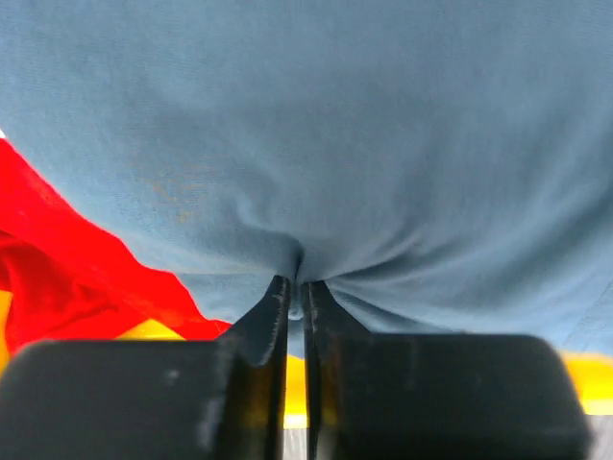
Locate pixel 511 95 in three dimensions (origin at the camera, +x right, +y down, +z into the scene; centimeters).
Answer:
(5.4, -3.6, 9.9)

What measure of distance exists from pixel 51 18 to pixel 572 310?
0.193 m

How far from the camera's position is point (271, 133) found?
10.6 cm

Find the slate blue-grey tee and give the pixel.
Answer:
(316, 145)

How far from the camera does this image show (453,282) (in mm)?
135

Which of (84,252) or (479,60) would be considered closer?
(479,60)

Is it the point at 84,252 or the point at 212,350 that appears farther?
the point at 84,252

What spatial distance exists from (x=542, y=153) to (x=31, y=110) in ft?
0.473

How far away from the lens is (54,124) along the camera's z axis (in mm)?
105

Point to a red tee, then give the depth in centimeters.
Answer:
[66,260], 19.3 centimeters

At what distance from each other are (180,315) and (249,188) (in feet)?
0.422

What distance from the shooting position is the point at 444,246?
123mm

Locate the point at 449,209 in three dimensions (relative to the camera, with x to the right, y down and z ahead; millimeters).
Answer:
(44, -6, 116)

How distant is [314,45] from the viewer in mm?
93

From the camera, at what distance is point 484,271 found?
132 millimetres

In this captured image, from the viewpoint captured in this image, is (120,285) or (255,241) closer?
(255,241)

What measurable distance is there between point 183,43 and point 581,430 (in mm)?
104

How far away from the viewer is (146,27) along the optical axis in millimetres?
91

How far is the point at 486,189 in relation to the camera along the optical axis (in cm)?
11.3
